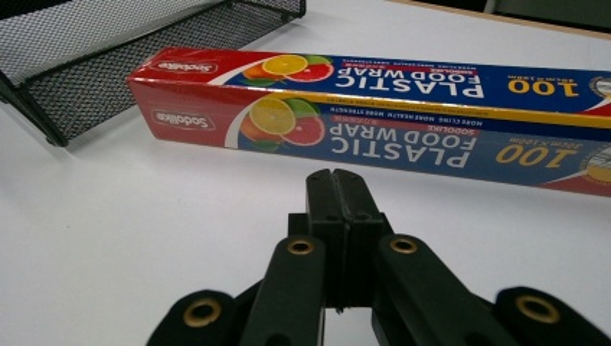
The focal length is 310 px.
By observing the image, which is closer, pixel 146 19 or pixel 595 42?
pixel 595 42

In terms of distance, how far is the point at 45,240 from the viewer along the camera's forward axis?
19.1cm

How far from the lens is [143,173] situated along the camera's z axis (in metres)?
0.227

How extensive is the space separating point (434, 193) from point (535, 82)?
0.086 m

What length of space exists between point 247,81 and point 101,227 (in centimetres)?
13.0

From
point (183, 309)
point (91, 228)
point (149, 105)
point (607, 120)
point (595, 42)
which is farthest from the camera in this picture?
point (595, 42)

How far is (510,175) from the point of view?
0.192m

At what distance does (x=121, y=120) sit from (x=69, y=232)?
11.4cm

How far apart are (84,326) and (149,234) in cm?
5.5

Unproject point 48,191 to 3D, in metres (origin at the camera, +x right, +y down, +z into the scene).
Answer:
(-0.180, 0.013, 0.218)

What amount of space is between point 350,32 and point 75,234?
0.334 meters

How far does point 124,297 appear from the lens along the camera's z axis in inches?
6.49

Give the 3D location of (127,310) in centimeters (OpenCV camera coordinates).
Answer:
(-9.1, 7.1, 16.0)

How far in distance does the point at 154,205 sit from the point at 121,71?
11.6 centimetres

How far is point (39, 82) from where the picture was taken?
205 millimetres

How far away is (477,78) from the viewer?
0.188 m

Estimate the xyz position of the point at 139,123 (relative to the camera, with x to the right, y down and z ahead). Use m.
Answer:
(-0.142, -0.042, 0.268)

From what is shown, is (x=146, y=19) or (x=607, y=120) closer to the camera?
(x=607, y=120)

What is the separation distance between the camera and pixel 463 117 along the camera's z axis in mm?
173

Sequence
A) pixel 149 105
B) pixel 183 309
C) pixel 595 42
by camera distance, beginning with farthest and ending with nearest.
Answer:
pixel 595 42
pixel 149 105
pixel 183 309

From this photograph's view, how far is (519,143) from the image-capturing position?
0.175 metres

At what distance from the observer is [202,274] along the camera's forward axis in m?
0.172

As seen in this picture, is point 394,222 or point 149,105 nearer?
point 394,222
